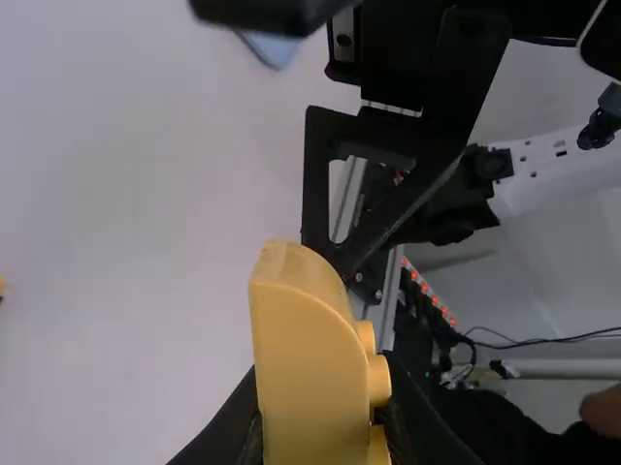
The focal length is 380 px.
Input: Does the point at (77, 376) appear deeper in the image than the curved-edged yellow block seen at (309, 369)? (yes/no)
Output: yes
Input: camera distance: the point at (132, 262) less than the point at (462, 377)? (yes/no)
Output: yes
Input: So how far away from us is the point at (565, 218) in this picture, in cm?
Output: 103.1
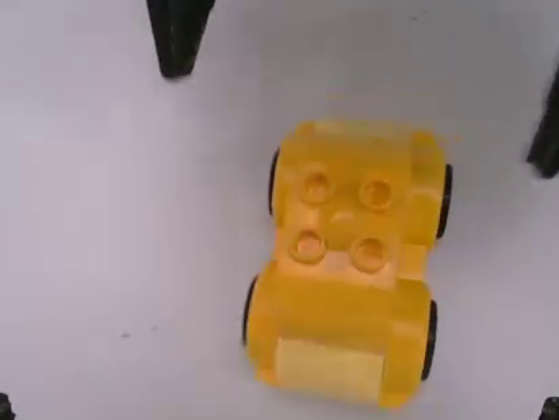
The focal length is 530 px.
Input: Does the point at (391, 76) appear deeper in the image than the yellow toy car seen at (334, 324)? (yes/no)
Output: yes
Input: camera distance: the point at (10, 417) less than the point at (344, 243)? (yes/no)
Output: yes
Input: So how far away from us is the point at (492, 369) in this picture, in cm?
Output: 17.9
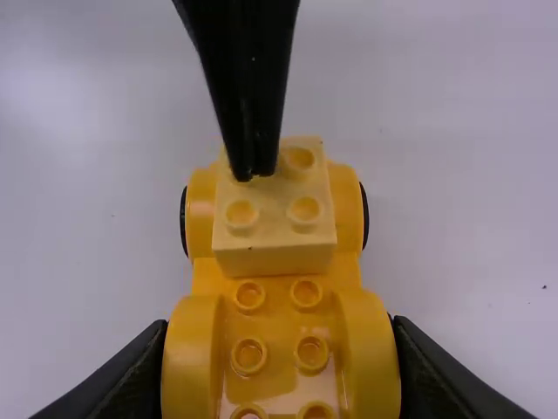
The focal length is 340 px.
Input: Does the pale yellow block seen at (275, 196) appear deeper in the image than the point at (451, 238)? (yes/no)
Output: no
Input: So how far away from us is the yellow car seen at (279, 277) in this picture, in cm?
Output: 9.4
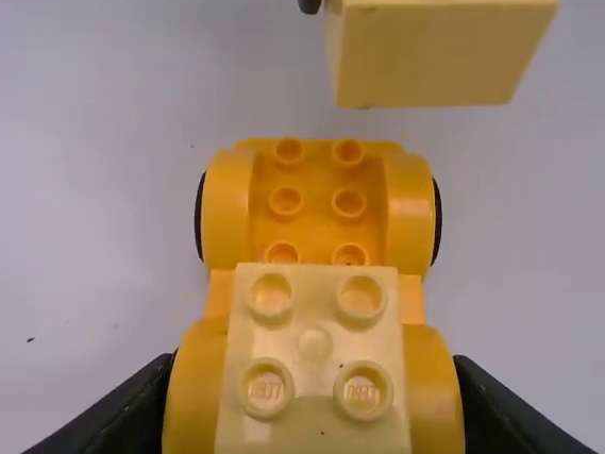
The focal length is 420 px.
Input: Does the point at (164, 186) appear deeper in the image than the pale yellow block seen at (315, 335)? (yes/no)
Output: yes
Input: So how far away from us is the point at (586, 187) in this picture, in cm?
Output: 13.6
